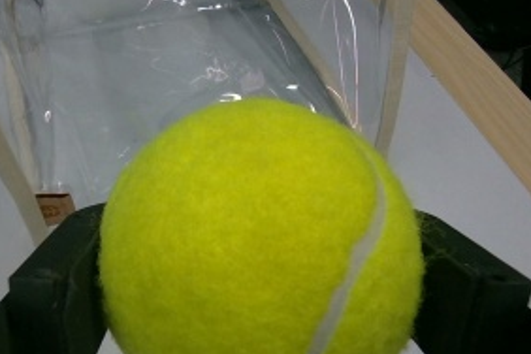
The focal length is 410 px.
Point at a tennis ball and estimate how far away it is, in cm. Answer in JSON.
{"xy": [260, 257], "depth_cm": 4.9}
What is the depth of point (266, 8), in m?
0.385
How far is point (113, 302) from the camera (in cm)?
6.1
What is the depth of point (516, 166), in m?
0.343
